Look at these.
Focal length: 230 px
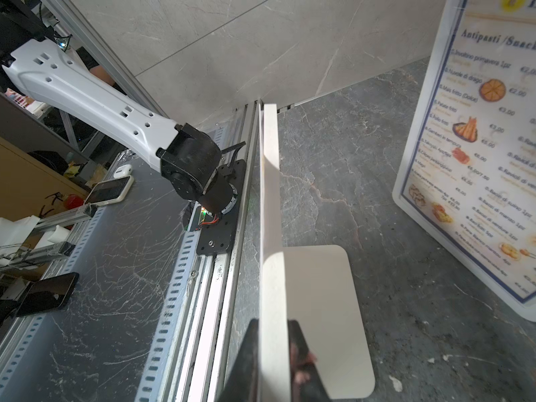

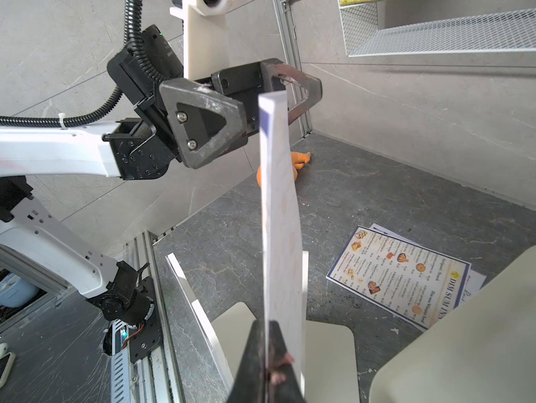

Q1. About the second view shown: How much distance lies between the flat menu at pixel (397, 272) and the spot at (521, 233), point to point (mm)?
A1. Around 221 millimeters, point to point.

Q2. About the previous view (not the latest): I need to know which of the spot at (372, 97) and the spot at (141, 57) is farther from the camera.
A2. The spot at (141, 57), I'd say.

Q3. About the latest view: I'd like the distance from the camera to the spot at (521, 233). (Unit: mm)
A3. About 400 millimeters from the camera.

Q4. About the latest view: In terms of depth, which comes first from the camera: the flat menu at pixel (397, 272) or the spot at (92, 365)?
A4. The flat menu at pixel (397, 272), I think.

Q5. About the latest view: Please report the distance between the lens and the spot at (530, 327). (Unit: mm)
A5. Roughly 316 millimeters from the viewpoint.

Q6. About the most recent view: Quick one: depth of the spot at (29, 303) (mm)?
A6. 738 millimeters.

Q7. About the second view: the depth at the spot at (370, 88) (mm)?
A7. About 613 millimeters from the camera.

